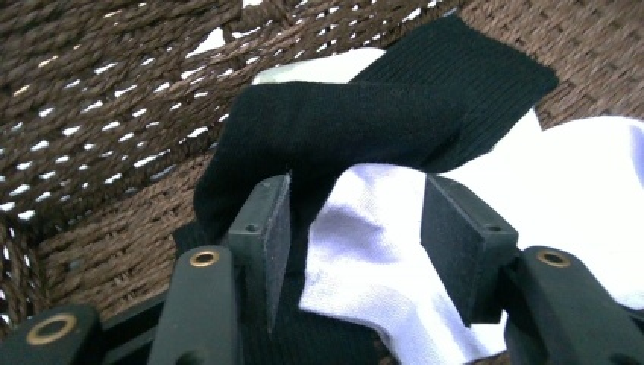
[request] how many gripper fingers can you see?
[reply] there are two gripper fingers.
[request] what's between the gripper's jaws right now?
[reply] part of a white piece of fabric
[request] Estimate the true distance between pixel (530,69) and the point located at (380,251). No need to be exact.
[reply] ~120 millimetres
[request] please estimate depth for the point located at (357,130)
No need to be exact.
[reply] ~115 millimetres
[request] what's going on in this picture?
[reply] a dark gripper is reaching into a brown woven basket with some black and white fabric items in it.
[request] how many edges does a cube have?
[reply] a cube has twelve edges.
